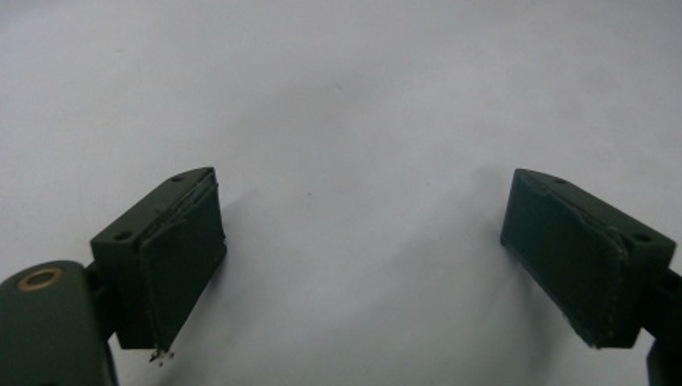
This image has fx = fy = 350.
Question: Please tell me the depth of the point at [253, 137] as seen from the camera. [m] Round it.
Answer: 0.12 metres.

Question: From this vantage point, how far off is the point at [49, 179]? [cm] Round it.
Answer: Maybe 11 centimetres.

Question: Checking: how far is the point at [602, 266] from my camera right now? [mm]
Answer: Close to 64 millimetres.

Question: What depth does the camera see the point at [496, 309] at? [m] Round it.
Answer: Somewhere near 0.09 metres.

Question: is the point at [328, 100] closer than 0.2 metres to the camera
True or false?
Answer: true

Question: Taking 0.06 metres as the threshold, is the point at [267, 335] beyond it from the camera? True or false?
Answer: true

